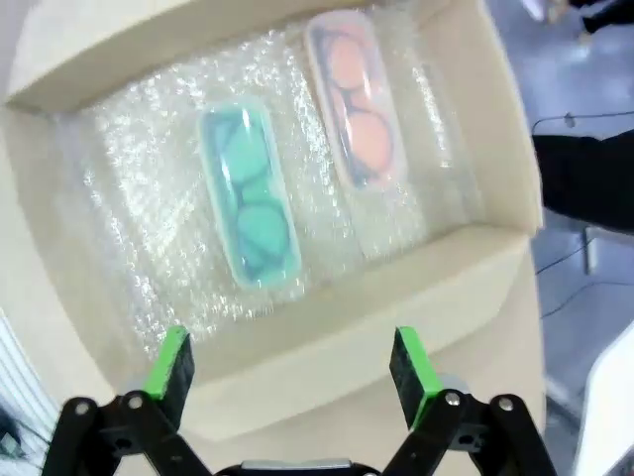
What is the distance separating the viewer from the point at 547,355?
64.07 inches

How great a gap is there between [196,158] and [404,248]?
0.207m

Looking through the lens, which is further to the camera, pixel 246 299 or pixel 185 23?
pixel 246 299

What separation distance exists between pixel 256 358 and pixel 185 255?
0.371ft

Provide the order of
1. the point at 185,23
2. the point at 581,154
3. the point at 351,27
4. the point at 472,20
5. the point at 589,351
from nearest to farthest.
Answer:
1. the point at 185,23
2. the point at 472,20
3. the point at 351,27
4. the point at 581,154
5. the point at 589,351

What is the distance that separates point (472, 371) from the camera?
0.407 metres

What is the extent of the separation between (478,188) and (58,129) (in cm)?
38.5

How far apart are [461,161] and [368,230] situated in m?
0.113

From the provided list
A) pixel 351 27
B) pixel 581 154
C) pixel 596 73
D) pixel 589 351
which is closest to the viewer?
pixel 351 27

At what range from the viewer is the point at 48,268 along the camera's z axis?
0.626 ft

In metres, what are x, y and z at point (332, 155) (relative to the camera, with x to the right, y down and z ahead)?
(0.013, -0.079, 0.309)

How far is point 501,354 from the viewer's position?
41.4 cm

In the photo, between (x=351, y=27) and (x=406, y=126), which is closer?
(x=351, y=27)

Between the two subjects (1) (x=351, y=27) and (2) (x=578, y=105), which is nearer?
(1) (x=351, y=27)

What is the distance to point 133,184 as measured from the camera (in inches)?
11.11

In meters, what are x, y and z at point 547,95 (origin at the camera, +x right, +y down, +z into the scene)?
(1.098, -0.712, 1.359)

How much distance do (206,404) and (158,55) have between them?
274 mm

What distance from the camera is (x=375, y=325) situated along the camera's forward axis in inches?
9.99

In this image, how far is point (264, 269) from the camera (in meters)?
0.301

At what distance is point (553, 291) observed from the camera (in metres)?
1.545

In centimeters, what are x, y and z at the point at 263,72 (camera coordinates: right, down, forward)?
(-4.7, -14.8, 28.3)

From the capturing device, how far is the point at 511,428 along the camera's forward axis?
78 mm

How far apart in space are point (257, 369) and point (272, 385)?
0.026 meters
